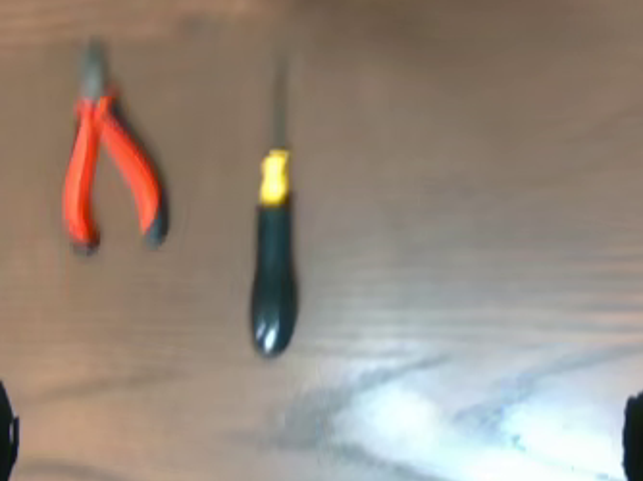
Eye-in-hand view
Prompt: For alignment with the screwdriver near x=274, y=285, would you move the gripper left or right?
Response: Left!

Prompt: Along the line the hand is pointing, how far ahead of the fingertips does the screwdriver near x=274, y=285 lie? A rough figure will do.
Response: Roughly 0.19 meters.

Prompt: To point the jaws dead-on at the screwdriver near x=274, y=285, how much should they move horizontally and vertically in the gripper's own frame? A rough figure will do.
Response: Left by 0.02 meters, down by 0.10 meters.

